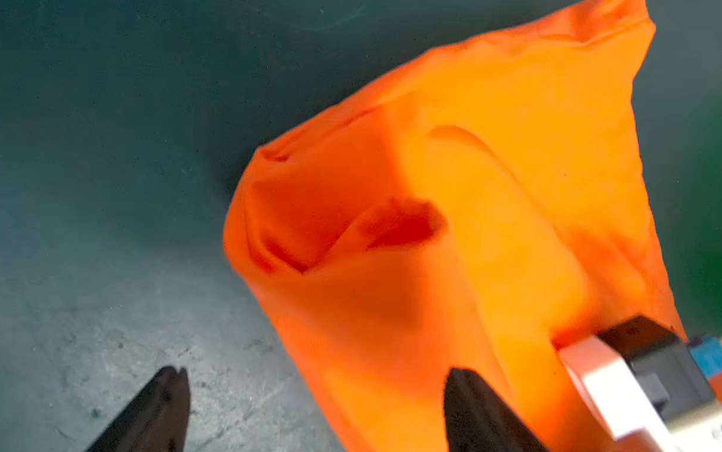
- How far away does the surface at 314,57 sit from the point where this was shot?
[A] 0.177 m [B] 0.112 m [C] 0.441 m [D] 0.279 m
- [A] 0.177 m
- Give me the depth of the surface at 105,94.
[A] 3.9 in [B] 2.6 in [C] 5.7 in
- [C] 5.7 in
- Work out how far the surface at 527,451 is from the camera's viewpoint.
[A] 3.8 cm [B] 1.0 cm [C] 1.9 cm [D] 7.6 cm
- [D] 7.6 cm
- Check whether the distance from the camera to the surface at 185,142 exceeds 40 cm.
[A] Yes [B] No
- [B] No
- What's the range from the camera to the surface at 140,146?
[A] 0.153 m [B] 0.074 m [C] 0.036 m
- [A] 0.153 m
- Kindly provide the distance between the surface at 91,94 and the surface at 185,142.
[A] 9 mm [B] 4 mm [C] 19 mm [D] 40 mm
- [D] 40 mm
